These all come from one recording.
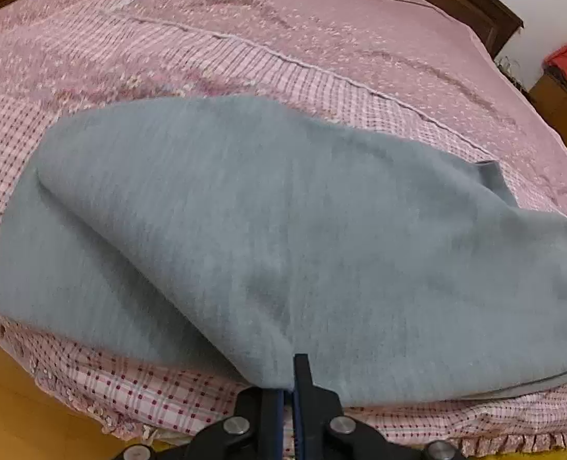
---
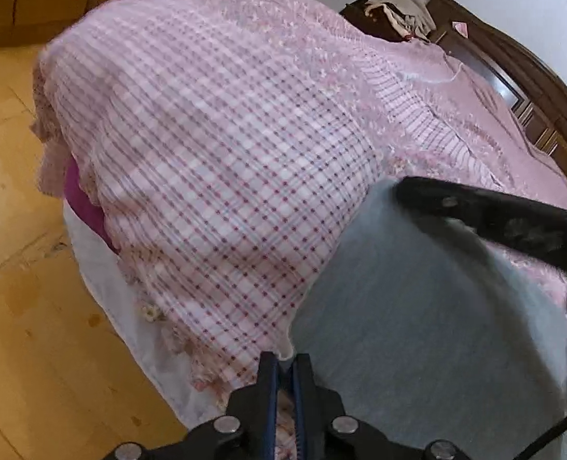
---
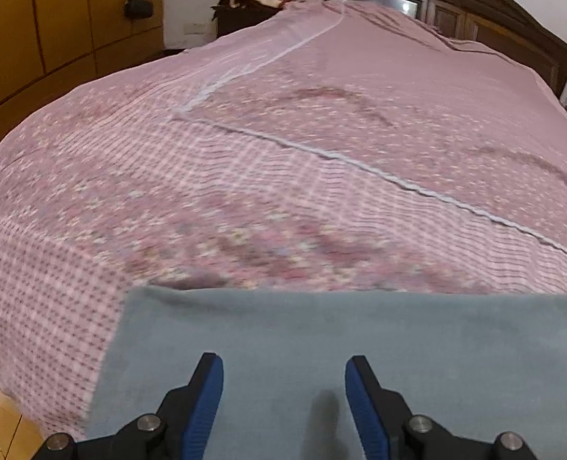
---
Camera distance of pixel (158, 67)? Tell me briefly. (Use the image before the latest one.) Pixel (158, 67) appears at a camera distance of 0.167 m.
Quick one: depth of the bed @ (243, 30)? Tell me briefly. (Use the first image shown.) The scene depth at the bed @ (243, 30) is 0.295 m.
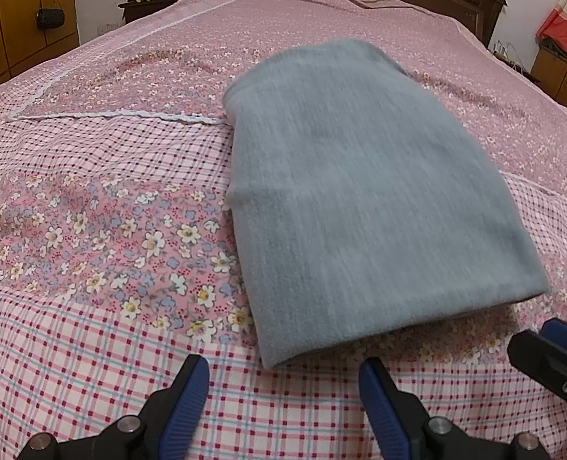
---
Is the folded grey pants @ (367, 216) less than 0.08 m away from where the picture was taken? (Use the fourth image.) no
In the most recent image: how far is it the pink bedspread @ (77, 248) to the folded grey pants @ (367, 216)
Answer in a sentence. The actual distance between the pink bedspread @ (77, 248) and the folded grey pants @ (367, 216) is close to 0.140 m.
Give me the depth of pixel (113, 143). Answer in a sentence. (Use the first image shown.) Relative to the camera, pixel (113, 143) sits at a depth of 0.147 m.
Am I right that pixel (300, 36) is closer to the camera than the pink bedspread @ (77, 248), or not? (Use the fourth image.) no
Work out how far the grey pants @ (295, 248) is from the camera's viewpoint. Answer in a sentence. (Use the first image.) Judging by eye, the grey pants @ (295, 248) are 0.152 m from the camera.
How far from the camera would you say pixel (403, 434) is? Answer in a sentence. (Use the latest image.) Seen from the camera, pixel (403, 434) lies at a depth of 0.065 m.
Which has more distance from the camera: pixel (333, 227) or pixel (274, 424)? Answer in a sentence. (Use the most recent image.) From the camera's viewpoint, the farther of pixel (274, 424) and pixel (333, 227) is pixel (333, 227).
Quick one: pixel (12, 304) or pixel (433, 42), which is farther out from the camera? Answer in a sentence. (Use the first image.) Looking at pixel (433, 42) and pixel (12, 304), the one further back is pixel (433, 42).
